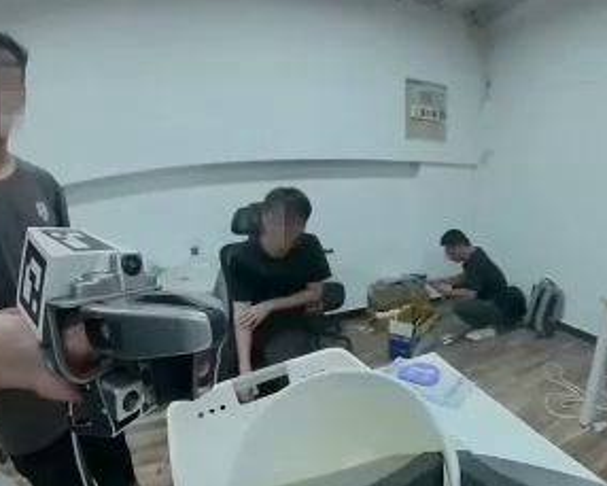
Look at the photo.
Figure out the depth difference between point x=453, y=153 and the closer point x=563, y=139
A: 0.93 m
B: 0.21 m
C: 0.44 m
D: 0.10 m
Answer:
A
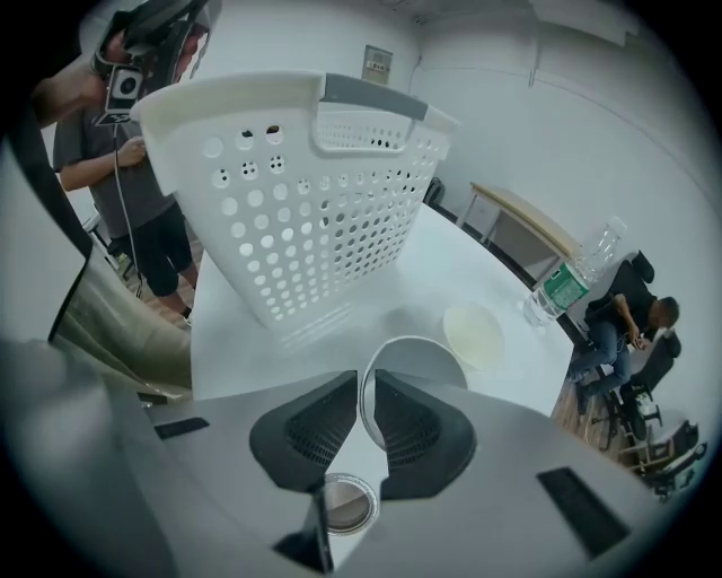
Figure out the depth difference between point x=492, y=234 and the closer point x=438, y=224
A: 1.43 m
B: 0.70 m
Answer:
A
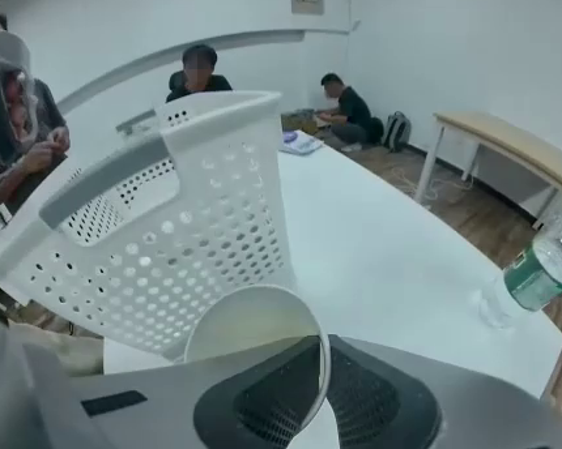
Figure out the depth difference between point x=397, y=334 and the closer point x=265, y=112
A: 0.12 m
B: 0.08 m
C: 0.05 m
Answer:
C
